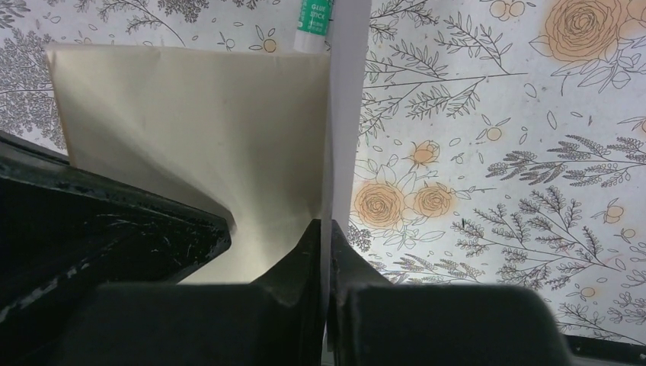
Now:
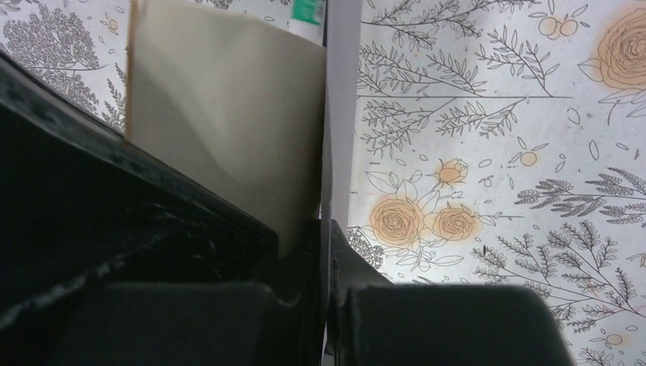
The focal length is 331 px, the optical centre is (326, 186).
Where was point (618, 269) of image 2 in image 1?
[584, 227]
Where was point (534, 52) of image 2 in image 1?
[488, 34]
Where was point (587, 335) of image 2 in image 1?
[563, 290]
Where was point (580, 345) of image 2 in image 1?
[558, 301]
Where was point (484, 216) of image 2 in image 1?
[459, 192]
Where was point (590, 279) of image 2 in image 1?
[561, 239]
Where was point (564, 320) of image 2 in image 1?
[541, 280]
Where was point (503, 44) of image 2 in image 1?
[459, 29]
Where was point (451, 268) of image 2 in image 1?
[434, 242]
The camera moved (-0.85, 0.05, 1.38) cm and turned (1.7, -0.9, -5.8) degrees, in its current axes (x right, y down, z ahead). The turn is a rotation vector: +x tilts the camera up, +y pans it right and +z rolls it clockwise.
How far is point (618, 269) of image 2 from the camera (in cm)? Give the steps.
Same point in image 1: (584, 227)
Lens distortion: small
Corrected for the turn = (584, 227) rotated by (-1.7, 0.9, 5.8) degrees = (588, 264)
Disparity in x = 588 - 618 = -30 px
Pixels from centre = 588 - 326 = 262 px
Depth = (focal length × move right - pixels from centre × move ahead) / disparity = (331 × (-0.85) - 262 × 1.38) / (-30) = (-281.35 - 361.56) / (-30) = -642.91 / (-30) = 21.4 cm
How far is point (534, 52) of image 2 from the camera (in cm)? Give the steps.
Same point in image 1: (488, 34)
Lens distortion: small
Corrected for the turn = (488, 34) rotated by (-1.7, 0.9, 5.8) degrees = (506, 62)
Disparity in x = 506 - 534 = -28 px
Pixels from centre = 506 - 326 = 180 px
Depth = (focal length × move right - pixels from centre × move ahead) / disparity = (331 × (-0.85) - 180 × 1.38) / (-28) = (-281.35 - 248.4) / (-28) = -529.75 / (-28) = 18.9 cm
